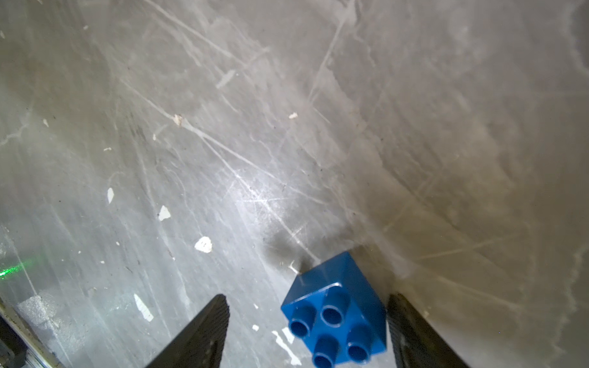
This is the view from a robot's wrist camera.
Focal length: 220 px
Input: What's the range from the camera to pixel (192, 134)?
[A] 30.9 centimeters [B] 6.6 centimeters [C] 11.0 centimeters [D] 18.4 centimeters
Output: C
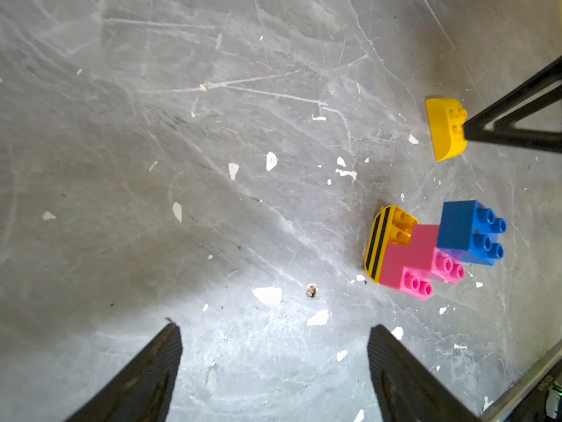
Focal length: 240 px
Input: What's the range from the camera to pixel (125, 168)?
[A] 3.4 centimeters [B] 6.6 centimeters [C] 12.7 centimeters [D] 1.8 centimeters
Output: C
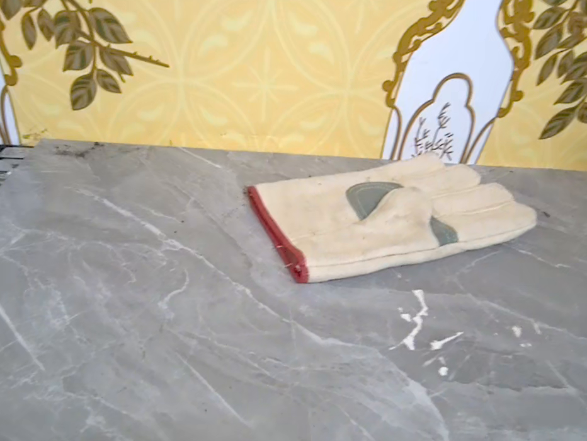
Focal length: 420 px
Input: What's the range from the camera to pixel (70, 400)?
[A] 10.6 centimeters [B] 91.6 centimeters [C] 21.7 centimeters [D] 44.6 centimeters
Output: C
